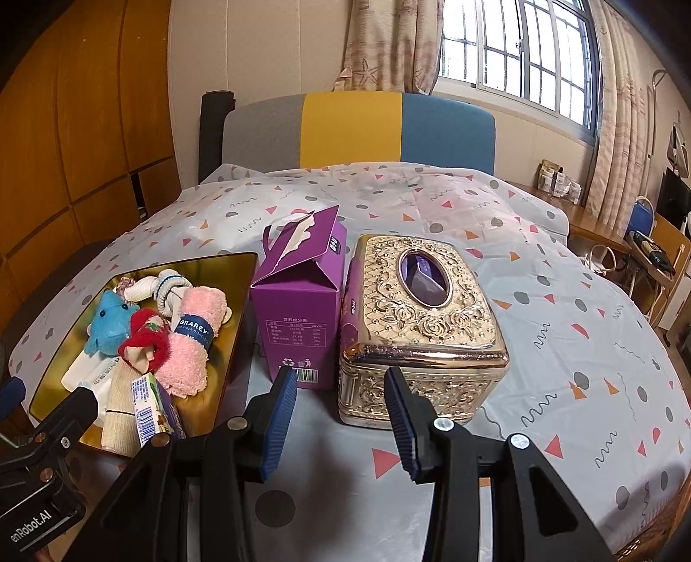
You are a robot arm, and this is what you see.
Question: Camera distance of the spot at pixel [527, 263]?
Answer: Around 41.2 cm.

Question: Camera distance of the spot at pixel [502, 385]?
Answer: Around 23.6 cm.

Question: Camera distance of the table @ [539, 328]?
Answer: Around 30.3 cm.

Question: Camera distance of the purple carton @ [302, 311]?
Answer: Around 18.2 cm.

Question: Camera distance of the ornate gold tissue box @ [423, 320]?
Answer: Around 16.9 cm.

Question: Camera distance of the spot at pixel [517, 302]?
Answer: Around 34.5 cm.

